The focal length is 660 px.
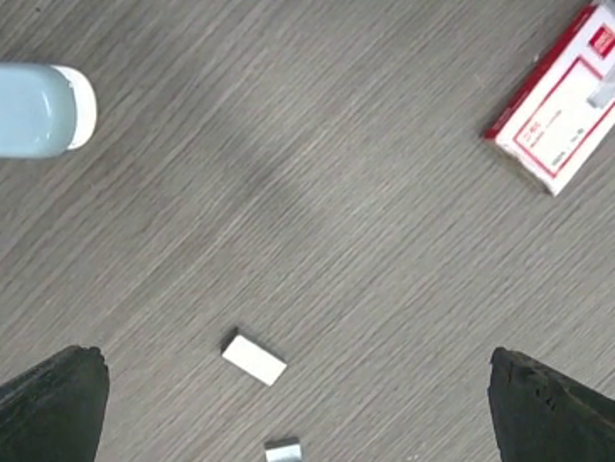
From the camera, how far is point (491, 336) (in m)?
0.30

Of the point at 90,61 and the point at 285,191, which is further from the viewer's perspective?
the point at 285,191

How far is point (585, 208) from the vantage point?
0.976 ft

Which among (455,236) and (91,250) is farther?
(455,236)

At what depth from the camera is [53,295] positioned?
264 millimetres

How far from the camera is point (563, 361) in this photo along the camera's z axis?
12.30 inches

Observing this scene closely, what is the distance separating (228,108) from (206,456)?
151mm

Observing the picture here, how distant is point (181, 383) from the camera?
0.28 metres

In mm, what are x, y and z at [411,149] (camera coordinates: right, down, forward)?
(43, -33, 278)

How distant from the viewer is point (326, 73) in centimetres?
26.6

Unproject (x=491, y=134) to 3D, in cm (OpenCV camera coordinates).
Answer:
(7.6, -4.0, 27.5)

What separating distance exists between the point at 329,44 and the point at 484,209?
0.317 ft

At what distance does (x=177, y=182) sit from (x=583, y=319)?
0.20 metres

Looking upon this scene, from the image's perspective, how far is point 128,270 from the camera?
26.7 centimetres

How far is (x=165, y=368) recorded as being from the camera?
279mm

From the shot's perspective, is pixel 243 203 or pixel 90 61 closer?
pixel 90 61

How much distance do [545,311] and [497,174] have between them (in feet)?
0.23
